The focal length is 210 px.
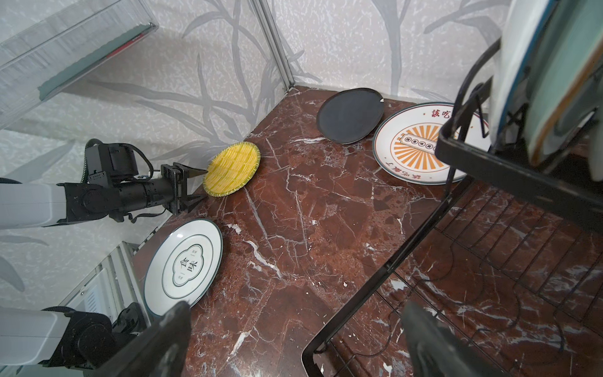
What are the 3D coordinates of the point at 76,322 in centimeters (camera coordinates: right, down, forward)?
(-31.8, 18.2, 31.0)

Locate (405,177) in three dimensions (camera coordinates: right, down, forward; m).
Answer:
(0.202, -0.021, 0.383)

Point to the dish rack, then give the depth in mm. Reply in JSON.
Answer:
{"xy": [509, 173], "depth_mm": 113}

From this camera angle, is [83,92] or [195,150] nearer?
[83,92]

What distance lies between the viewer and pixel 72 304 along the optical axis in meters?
0.548

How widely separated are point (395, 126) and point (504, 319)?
349mm

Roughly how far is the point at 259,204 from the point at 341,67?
440mm

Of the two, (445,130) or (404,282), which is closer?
(445,130)

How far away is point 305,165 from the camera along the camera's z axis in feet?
1.702

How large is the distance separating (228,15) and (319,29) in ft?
0.848

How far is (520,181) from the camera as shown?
0.111 metres

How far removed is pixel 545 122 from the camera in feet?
0.310

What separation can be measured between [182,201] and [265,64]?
1.671 ft

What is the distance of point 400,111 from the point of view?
0.469 meters

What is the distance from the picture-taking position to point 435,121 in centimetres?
44.2

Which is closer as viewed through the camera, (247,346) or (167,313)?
(167,313)

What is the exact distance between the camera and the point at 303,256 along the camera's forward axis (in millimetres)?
395

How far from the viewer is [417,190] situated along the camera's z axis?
385 millimetres
